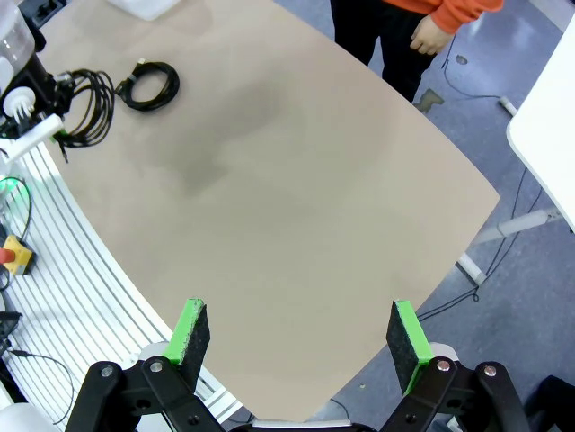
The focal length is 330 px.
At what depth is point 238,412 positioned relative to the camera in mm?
1252

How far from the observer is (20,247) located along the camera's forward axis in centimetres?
60.7

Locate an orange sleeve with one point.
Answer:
(454, 10)

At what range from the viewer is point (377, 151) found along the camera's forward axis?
21.84 inches

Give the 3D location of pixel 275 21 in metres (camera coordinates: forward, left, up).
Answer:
(0.612, 0.029, 0.443)

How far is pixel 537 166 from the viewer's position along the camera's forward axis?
1.865ft

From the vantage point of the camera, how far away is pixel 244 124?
56.2cm

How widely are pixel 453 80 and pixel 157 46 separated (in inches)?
66.24

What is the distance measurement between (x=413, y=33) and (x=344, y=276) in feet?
2.30

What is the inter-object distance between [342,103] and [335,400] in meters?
1.26

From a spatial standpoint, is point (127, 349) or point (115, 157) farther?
point (127, 349)

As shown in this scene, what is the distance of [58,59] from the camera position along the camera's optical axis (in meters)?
0.60

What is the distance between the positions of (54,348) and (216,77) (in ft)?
2.44

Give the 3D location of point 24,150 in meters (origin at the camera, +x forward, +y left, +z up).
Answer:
(0.255, 0.279, 0.078)

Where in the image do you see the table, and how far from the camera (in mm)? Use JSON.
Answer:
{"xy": [296, 180], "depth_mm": 543}

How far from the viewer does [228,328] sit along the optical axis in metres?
0.50

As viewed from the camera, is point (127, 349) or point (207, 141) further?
point (127, 349)

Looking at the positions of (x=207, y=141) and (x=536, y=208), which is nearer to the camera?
(x=207, y=141)

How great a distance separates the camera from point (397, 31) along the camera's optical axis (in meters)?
0.77
